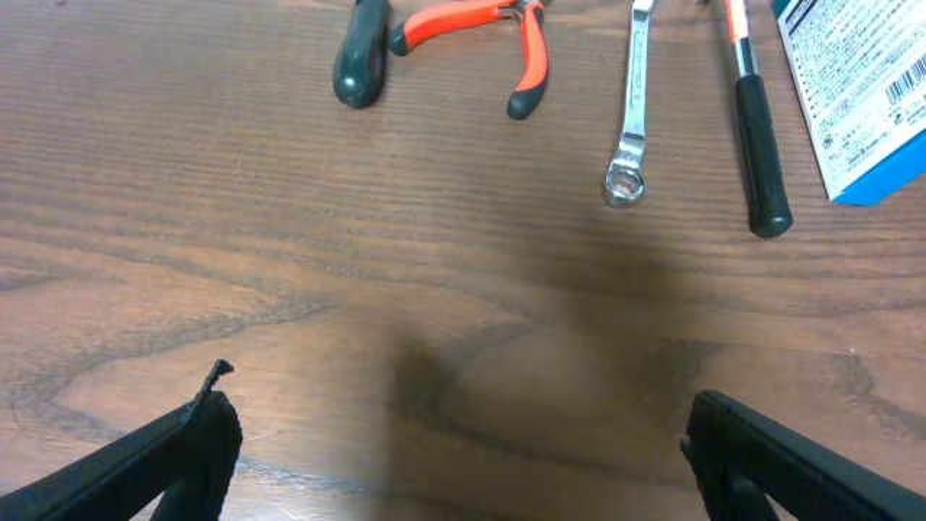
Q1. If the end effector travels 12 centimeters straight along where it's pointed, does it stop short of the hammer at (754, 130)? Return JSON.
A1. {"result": true}

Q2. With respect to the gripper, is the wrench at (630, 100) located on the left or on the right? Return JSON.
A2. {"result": "right"}

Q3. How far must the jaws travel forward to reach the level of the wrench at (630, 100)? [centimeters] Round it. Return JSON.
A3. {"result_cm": 18}

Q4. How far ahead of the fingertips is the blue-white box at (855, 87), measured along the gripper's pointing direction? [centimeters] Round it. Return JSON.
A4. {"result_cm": 15}

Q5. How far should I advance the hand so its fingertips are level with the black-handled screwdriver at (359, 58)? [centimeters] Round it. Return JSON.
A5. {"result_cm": 17}

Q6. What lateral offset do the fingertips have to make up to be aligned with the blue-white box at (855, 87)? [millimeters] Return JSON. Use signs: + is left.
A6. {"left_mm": -178}

